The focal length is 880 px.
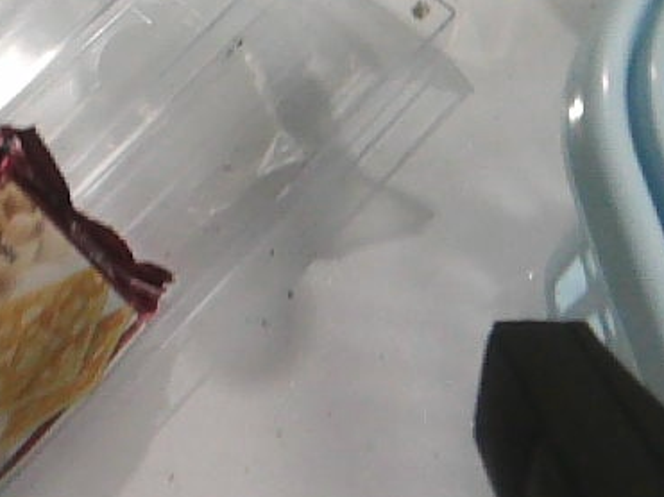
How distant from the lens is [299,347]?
37.0cm

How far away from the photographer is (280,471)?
1.168ft

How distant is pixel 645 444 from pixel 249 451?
0.283 m

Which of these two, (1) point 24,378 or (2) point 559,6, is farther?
(2) point 559,6

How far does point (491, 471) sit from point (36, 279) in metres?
0.210

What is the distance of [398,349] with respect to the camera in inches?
14.62

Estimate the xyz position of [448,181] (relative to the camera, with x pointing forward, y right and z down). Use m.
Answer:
(0.392, 0.051, -0.030)

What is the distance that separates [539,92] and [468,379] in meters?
0.135

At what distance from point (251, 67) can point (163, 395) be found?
0.155 m

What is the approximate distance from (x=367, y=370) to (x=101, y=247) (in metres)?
0.124

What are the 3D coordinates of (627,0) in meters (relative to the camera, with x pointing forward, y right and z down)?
(0.205, 0.067, -0.057)

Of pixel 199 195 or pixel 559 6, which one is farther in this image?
pixel 559 6

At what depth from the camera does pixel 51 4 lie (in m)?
0.411

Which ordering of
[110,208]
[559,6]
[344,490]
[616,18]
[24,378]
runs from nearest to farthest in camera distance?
[616,18], [24,378], [344,490], [110,208], [559,6]

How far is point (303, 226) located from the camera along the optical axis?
1.261 ft

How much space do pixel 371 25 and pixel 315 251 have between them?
114mm

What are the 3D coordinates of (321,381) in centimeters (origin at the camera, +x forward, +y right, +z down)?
(36.6, -0.5, 5.4)

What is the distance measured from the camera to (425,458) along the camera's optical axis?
0.360 m

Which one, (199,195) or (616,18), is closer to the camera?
(616,18)

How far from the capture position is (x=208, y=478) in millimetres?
354

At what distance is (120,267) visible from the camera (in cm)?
32.2

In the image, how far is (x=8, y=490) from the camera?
34.9 centimetres

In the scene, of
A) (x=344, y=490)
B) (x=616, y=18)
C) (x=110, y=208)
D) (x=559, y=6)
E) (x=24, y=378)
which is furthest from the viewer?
(x=559, y=6)
